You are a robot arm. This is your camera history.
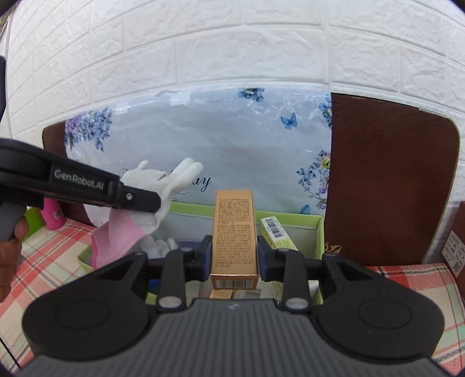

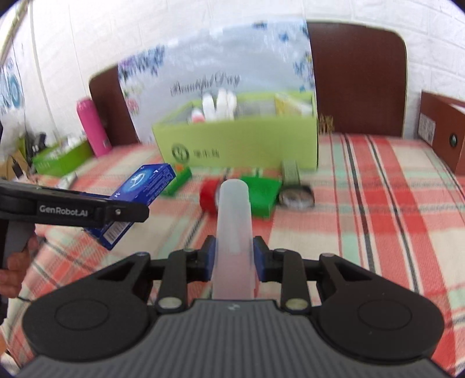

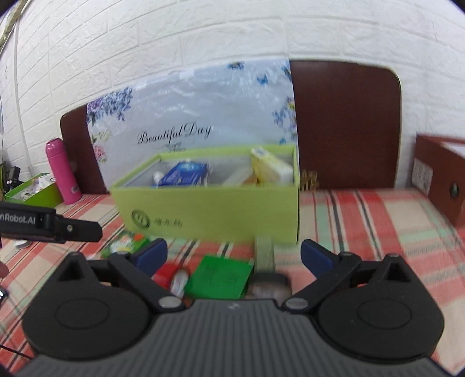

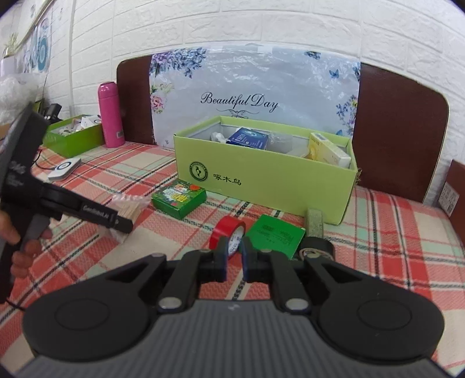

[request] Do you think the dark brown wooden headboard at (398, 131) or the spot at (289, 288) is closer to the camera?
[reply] Should be the spot at (289, 288).
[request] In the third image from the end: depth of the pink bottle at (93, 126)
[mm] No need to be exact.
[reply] 544 mm from the camera.
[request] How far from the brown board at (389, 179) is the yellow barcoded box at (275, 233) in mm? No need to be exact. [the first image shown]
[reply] It's about 166 mm.
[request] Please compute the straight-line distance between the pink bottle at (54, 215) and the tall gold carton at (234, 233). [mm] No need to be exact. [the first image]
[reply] Close to 549 mm.
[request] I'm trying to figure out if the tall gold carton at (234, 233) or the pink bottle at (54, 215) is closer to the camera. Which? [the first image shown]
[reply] The tall gold carton, it seems.
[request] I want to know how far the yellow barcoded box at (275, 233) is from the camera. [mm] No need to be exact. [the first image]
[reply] Close to 244 mm.
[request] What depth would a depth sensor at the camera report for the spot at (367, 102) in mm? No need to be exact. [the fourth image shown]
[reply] The spot at (367, 102) sits about 324 mm away.
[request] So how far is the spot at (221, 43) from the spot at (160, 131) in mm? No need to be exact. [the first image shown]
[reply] roughly 148 mm
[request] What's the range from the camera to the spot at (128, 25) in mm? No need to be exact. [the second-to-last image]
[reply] Depth: 346 mm.
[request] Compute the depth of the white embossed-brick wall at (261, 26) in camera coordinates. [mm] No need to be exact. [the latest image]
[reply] Roughly 354 mm from the viewpoint.
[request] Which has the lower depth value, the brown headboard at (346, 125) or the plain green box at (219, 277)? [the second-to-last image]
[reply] Closer: the plain green box
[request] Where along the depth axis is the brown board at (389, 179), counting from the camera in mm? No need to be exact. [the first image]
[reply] Estimated at 225 mm.
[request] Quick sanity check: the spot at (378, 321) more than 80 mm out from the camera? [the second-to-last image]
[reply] no
